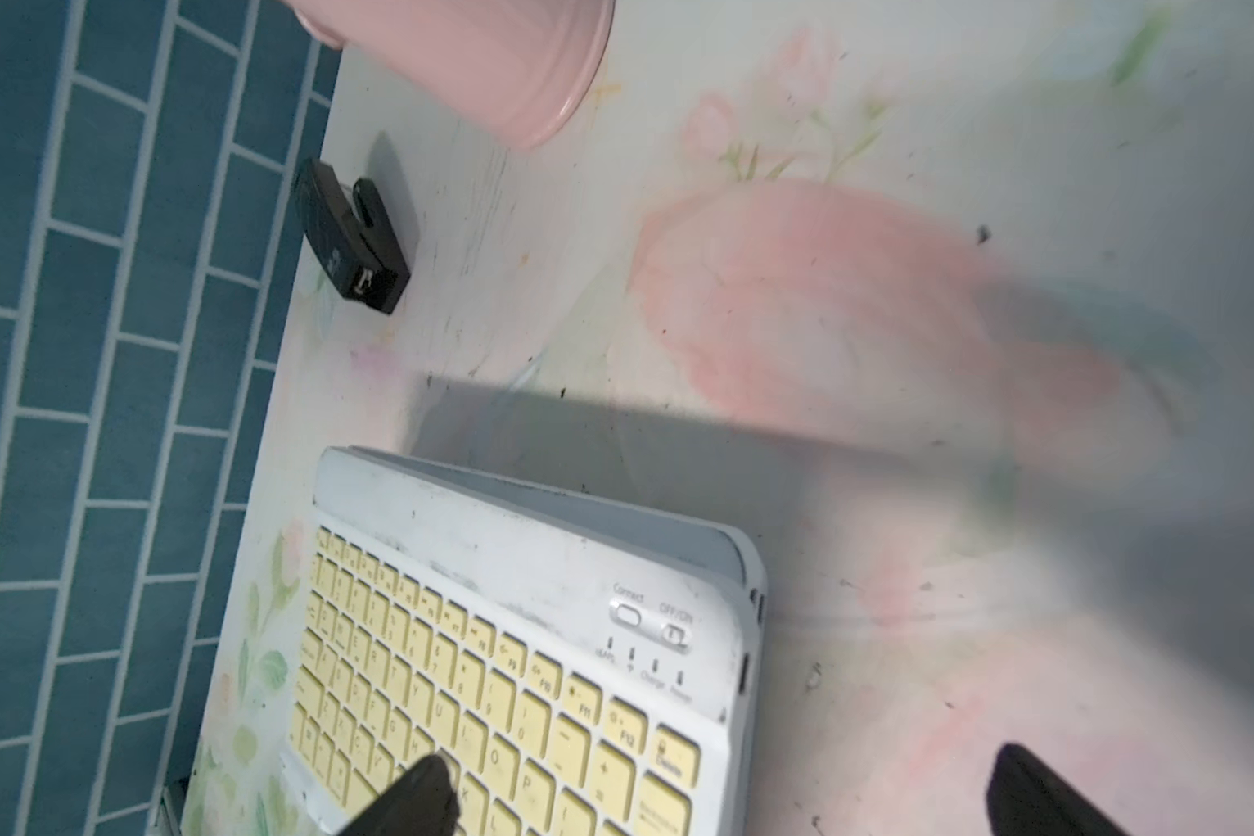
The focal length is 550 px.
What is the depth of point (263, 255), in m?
0.467
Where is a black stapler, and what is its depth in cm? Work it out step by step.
Pixel: (353, 244)
Edge pixels: (320, 160), (382, 312)
Span in the image = √((382 − 320)² + (312 − 160)²) = 164 px
True span ≈ 9.8 cm
Distance = focal length × true span ÷ span in the image = 550 × 9.8 ÷ 164 = 32.9 cm
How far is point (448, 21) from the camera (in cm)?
20.0
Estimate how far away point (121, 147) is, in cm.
39.3
